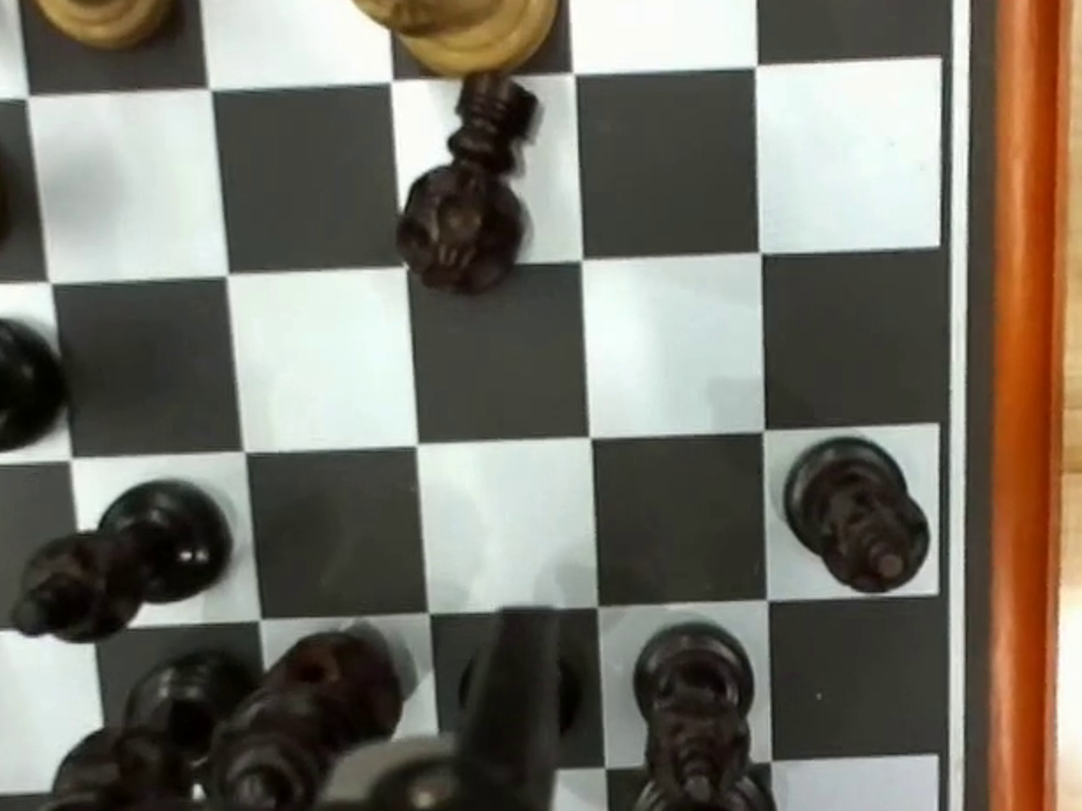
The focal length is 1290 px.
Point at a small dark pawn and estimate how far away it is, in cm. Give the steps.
Location: (466, 214)
Edge pixels: (440, 289), (514, 79)
Size in pixels = √((514 - 440)² + (289 - 79)²) = 223 px
Real size ≈ 4.6 cm
Depth = focal length · real size / size in pixels = 1290 · 4.6 / 223 = 26.6 cm
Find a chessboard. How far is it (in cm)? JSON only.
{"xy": [466, 457], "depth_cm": 29.5}
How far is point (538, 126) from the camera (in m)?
0.281
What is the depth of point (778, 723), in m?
0.305
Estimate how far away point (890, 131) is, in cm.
28.0
